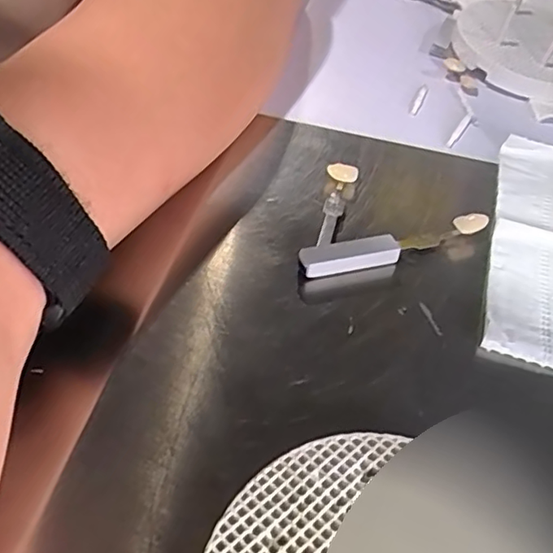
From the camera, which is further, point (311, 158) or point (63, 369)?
point (311, 158)

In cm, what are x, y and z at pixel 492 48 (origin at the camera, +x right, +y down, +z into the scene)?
(10.5, -11.1, 27.9)

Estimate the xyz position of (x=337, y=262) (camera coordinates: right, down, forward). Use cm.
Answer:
(2.0, -0.5, 18.6)

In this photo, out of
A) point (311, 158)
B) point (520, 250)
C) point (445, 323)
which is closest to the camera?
point (445, 323)

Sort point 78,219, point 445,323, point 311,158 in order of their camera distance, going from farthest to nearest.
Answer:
point 311,158 > point 445,323 > point 78,219

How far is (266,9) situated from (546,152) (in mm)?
130

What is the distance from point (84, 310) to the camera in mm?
190

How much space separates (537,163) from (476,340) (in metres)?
0.104

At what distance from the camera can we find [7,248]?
5.61 inches

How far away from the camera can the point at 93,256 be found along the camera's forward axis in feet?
0.541

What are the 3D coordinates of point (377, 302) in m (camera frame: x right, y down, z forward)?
(0.032, 0.008, 0.184)

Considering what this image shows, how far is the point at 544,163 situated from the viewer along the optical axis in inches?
9.34

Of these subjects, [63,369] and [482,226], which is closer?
[63,369]

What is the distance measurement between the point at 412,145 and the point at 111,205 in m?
0.131

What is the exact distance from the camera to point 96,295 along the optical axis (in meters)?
0.190

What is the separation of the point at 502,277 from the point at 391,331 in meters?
0.044

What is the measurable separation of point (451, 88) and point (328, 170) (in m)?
0.101

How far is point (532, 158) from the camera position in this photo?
238 millimetres

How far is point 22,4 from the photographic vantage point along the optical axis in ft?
0.728

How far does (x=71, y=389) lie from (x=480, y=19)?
0.848 ft

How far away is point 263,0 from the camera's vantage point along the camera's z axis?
0.775 feet

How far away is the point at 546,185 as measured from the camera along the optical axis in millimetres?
228

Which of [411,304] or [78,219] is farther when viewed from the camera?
[411,304]
